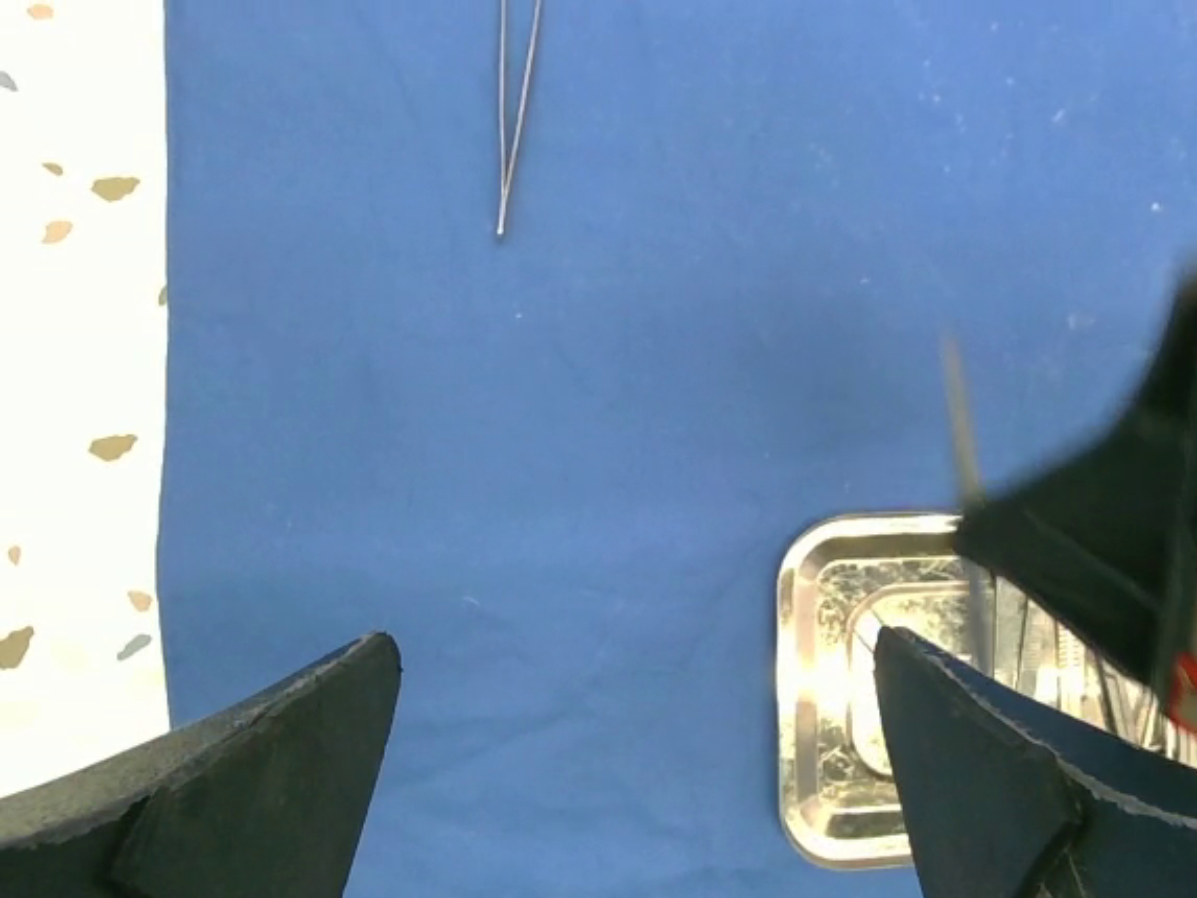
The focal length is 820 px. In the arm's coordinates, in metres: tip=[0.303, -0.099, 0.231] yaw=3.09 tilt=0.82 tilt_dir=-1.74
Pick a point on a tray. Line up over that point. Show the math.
Tray: at (861, 575)
Where the gripper would land: (598, 551)
Offset right in the picture ≈ 0.124 m
Offset up in the picture ≈ -0.013 m
Picture right, in the arm's axes = (cos(yaw), sin(yaw)) = (cos(3.09), sin(3.09)) = (-0.999, 0.052)
Picture up, in the arm's axes = (-sin(yaw), cos(yaw)) = (-0.052, -0.999)
Move = offset right * picture right + offset up * picture up = 0.124 * (-0.999, 0.052) + (-0.013) * (-0.052, -0.999) = (-0.123, 0.019) m
Target = tip + move = (0.303, -0.099) + (-0.123, 0.019) = (0.180, -0.080) m
Distance to move = sqrt((-0.123)^2 + 0.019^2) = 0.124 m
Lined up before the move (within 0.02 m)? 0.124 >= 0.02, so no
